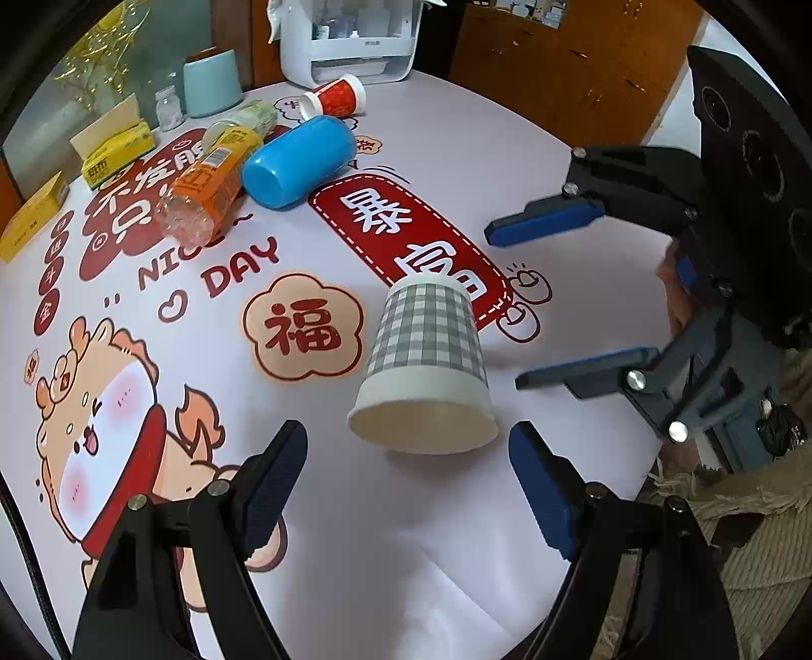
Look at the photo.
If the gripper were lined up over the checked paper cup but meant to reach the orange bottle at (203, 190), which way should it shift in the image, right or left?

Left.

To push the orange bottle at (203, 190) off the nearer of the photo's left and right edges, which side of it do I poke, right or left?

Right.

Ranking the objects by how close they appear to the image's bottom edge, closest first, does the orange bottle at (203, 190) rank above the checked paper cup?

No.

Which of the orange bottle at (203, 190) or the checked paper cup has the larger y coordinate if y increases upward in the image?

The orange bottle.

